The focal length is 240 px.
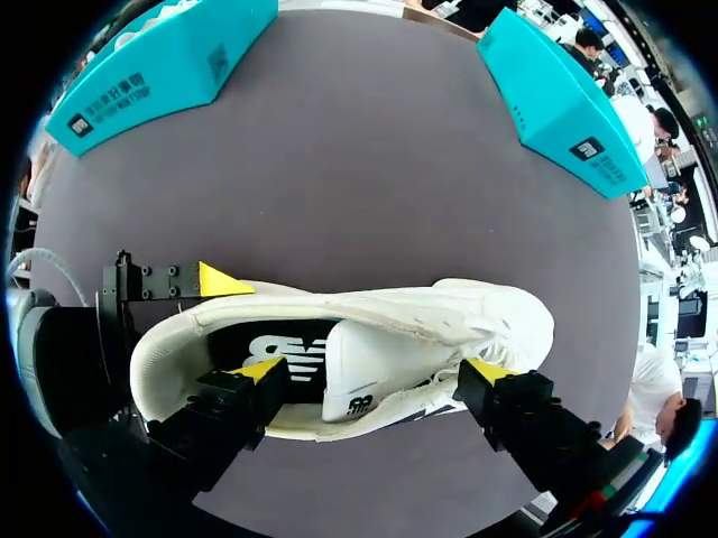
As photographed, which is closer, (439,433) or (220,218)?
(220,218)

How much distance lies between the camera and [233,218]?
0.552 feet

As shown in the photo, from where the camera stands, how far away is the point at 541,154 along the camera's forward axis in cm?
26.4

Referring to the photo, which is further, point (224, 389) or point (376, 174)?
point (376, 174)

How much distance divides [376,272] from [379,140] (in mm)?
131

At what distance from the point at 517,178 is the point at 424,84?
173mm

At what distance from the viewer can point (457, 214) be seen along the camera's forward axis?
21.4 centimetres

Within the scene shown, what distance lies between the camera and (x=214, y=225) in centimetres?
16.4

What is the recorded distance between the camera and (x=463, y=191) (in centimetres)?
21.9

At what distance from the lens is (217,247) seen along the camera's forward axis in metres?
0.163

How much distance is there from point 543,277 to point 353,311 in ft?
0.847

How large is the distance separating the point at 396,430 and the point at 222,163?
295 mm

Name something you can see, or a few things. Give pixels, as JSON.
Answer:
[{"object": "tongue", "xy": [370, 353]}]

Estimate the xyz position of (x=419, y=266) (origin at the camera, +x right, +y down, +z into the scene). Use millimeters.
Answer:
(37, -8, 200)

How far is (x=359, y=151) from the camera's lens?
0.651 feet

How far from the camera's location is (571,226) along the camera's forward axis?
267 mm

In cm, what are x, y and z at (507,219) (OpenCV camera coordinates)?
(14.8, -6.4, 23.0)

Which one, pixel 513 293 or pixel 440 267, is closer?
pixel 513 293
